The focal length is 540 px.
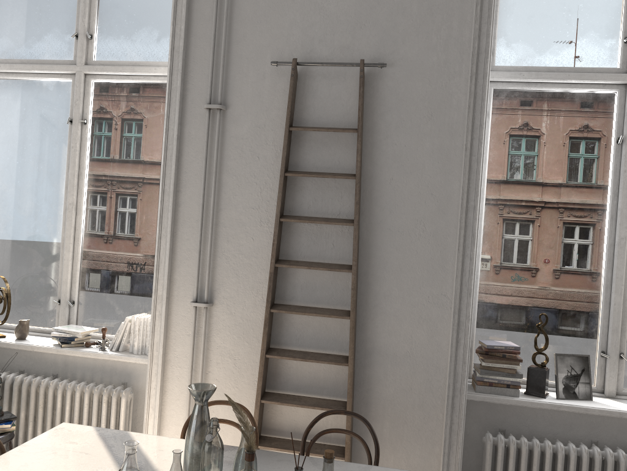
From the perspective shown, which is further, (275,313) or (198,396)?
(275,313)

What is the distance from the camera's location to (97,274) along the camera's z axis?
3.89 m

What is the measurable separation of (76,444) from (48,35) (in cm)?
297

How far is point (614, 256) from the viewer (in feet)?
10.8

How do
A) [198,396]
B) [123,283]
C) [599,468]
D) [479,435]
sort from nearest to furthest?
1. [198,396]
2. [599,468]
3. [479,435]
4. [123,283]

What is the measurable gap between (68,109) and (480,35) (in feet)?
9.39

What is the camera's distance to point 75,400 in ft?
11.3

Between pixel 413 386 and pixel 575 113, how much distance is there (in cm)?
194

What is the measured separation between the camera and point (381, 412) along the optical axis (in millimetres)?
3045

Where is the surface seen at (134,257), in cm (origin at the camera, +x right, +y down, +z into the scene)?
(-127, 12, 385)

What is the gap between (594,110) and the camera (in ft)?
11.0

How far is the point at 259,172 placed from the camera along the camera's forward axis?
10.4 feet

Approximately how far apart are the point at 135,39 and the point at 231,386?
250 centimetres

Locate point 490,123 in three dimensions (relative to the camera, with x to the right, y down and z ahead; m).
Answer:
(1.12, -0.74, 3.43)

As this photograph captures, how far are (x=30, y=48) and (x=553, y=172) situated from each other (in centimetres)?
375

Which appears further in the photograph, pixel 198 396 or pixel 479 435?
pixel 479 435

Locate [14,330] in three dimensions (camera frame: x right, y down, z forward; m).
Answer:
(-2.07, 0.63, 3.76)

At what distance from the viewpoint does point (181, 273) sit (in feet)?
10.7

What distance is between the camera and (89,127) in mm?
3901

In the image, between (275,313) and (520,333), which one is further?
(520,333)

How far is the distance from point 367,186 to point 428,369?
107 centimetres

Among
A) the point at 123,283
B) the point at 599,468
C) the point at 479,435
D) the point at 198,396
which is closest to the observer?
the point at 198,396

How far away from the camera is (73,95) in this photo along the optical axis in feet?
12.8
